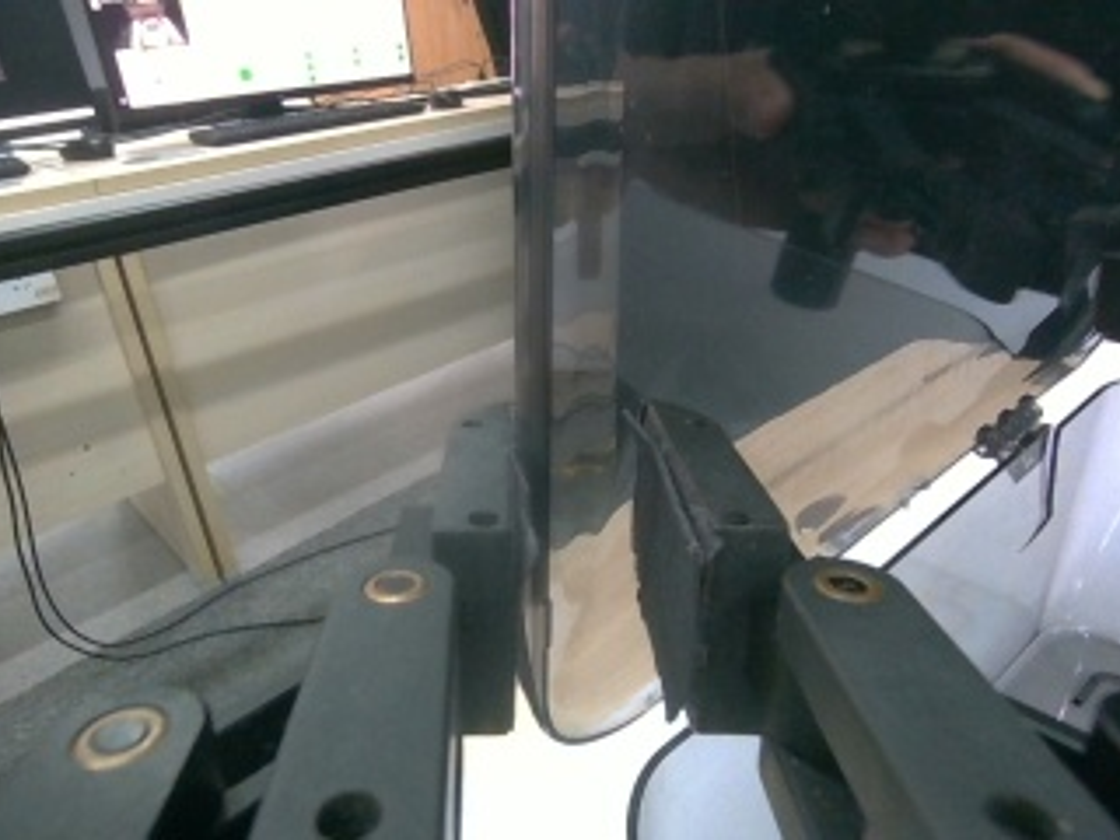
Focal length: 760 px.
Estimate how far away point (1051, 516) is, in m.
0.229
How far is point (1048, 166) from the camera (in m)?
0.178
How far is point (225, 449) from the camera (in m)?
1.335
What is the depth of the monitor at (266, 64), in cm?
144.8
